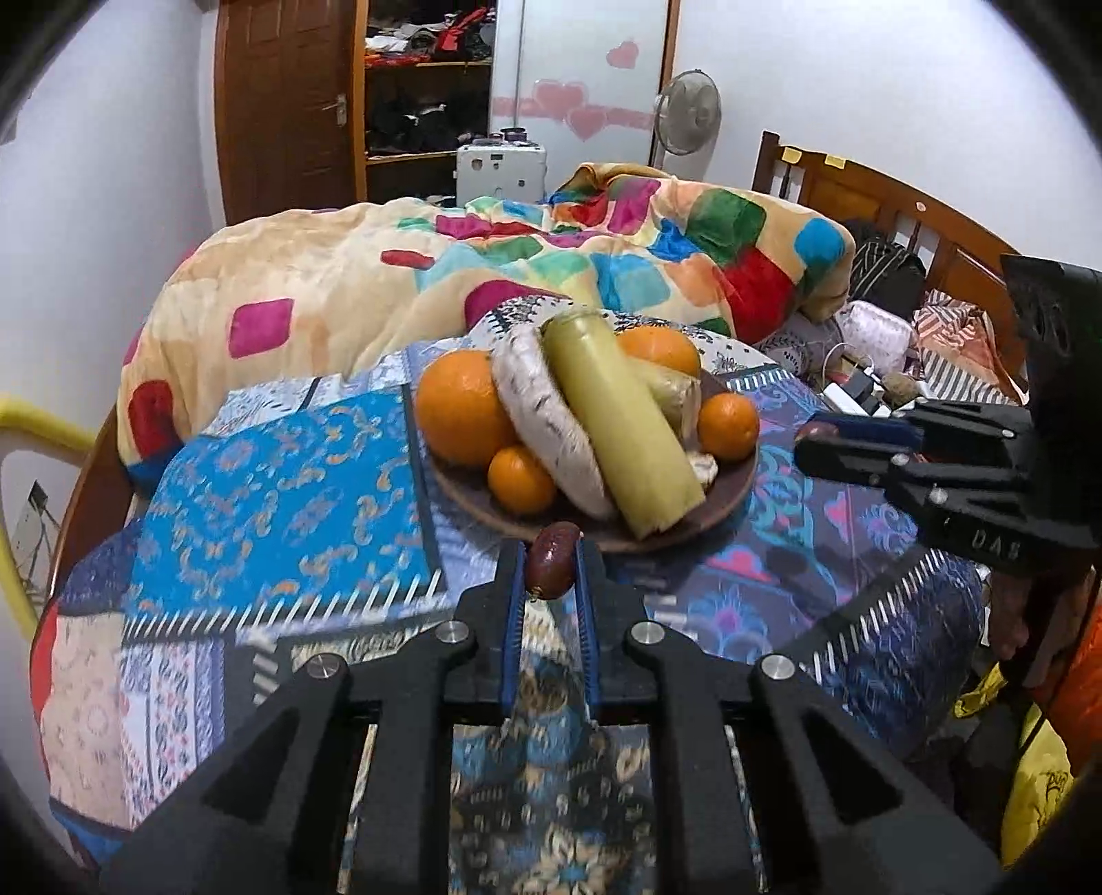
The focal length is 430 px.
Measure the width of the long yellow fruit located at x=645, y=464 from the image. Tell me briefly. Just about 0.033 m.
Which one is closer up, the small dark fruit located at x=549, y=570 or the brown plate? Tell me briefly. The small dark fruit is closer to the camera.
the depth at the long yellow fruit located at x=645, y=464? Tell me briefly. Its depth is about 0.166 m.
